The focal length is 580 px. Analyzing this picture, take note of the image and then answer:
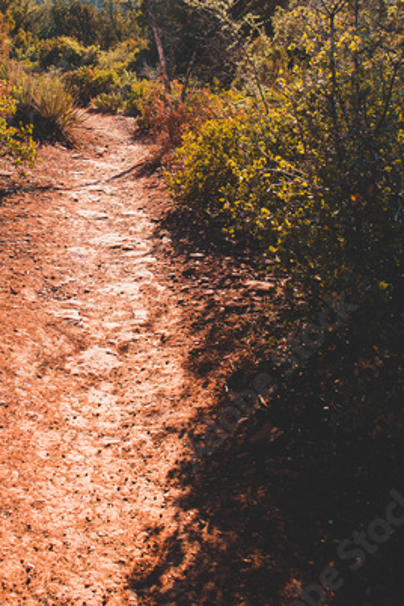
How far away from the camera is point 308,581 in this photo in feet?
11.4

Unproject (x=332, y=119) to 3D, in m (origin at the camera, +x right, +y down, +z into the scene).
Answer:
(0.79, -1.11, 3.44)

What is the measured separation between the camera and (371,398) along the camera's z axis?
341 centimetres

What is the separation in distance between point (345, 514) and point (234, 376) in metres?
1.56

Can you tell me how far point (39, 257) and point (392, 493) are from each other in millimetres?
4930

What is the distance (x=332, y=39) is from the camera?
3.42 metres

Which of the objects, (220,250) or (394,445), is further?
(220,250)

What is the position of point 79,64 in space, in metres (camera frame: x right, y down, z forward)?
(-5.70, -11.05, 24.94)

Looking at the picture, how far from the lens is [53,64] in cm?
2313

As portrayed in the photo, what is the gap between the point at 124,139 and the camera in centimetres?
1466

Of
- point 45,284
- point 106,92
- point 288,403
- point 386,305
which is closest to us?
point 386,305

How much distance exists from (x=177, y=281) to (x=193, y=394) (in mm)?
2122

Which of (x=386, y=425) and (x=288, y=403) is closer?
(x=386, y=425)

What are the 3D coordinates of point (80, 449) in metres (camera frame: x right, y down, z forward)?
(-0.88, 0.95, 4.52)

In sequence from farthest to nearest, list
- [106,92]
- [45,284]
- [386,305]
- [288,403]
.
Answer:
[106,92], [45,284], [288,403], [386,305]

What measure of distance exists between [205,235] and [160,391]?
3.13 metres

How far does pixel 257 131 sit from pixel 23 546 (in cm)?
297

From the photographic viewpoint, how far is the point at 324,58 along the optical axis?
3.46m

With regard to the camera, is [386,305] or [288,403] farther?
[288,403]

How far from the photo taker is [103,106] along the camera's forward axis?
62.1ft

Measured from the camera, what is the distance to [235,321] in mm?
5885

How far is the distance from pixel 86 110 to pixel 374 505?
56.8 ft

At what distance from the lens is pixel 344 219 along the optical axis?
11.1 feet
